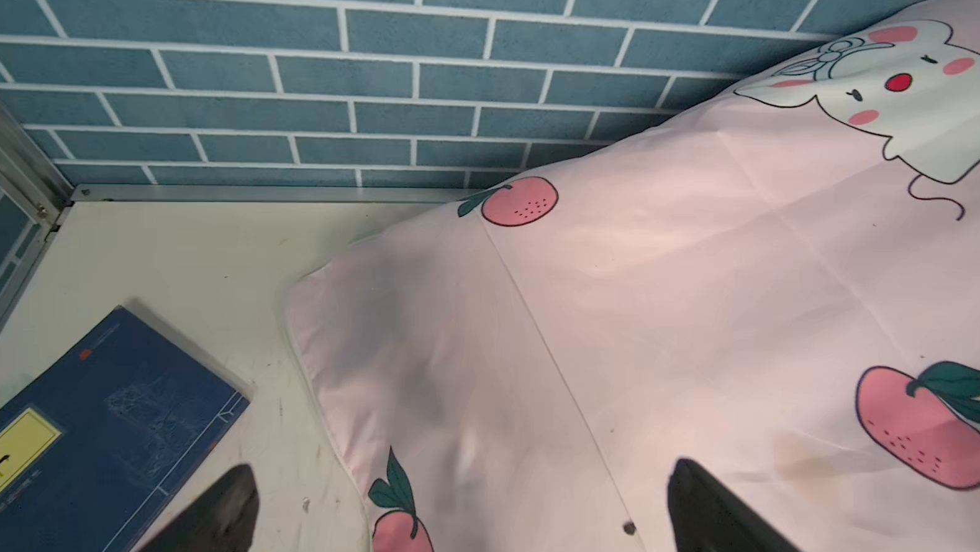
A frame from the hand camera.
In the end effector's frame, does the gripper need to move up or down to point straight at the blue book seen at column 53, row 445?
Down.

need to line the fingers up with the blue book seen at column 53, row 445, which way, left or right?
Left.

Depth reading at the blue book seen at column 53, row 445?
27.9 centimeters.

